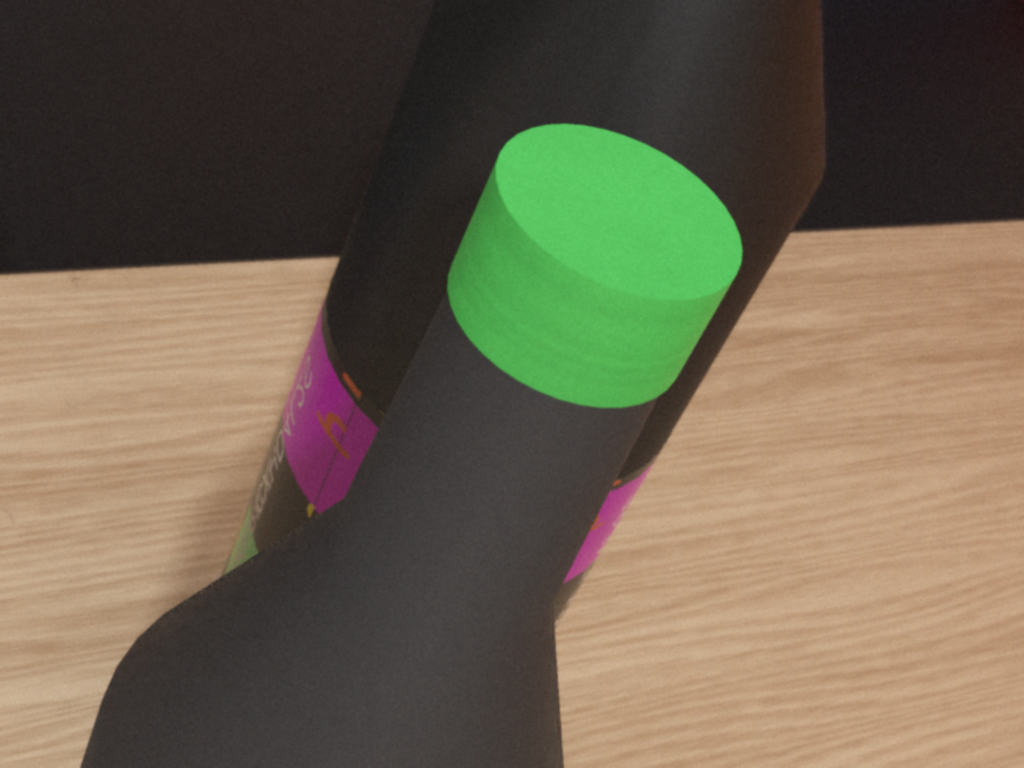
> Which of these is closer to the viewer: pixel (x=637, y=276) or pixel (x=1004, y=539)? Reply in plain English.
Looking at pixel (x=637, y=276) and pixel (x=1004, y=539), the camera sits closer to pixel (x=637, y=276).
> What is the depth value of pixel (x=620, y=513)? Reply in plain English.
Pixel (x=620, y=513) is at a depth of 40.4 cm.
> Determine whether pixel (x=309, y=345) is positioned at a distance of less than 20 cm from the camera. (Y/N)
N
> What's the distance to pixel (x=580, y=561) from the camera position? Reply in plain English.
From where the picture was taken, pixel (x=580, y=561) is about 40.6 cm away.
